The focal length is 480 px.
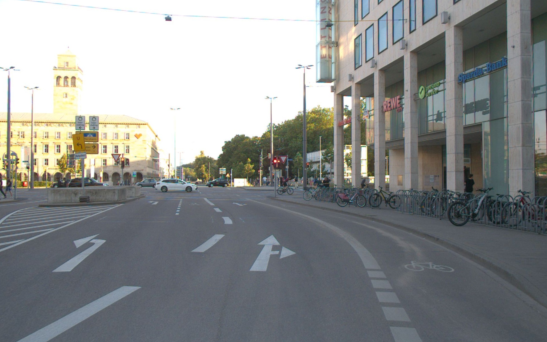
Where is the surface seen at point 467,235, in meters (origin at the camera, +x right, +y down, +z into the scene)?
(4.68, 1.49, 11.48)

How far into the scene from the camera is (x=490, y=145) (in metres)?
27.3

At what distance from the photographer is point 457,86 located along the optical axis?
984 inches

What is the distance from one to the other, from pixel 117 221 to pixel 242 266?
9.06 meters

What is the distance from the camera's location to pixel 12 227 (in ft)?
45.6

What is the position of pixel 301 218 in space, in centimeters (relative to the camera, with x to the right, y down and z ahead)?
(105, 168, 1788)

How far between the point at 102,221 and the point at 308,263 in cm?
944

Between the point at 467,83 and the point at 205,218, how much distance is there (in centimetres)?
2026

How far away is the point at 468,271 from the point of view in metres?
7.53

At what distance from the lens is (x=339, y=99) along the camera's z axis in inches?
1776

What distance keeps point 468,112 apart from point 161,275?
2684 cm

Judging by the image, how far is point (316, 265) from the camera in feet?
26.0

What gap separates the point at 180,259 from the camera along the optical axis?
8231 mm

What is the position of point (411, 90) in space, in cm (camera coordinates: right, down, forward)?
(871, -483, 3000)

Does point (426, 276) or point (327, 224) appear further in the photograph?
point (327, 224)

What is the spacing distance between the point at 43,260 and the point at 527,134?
19022 millimetres

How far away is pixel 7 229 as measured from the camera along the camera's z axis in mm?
13303

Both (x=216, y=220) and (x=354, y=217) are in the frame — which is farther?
(x=354, y=217)

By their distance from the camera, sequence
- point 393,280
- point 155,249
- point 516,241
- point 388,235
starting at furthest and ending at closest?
point 388,235, point 516,241, point 155,249, point 393,280

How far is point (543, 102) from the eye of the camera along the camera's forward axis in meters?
23.2

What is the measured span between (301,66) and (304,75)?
1.16 meters

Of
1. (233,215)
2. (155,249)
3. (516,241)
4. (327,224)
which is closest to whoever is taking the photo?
(155,249)
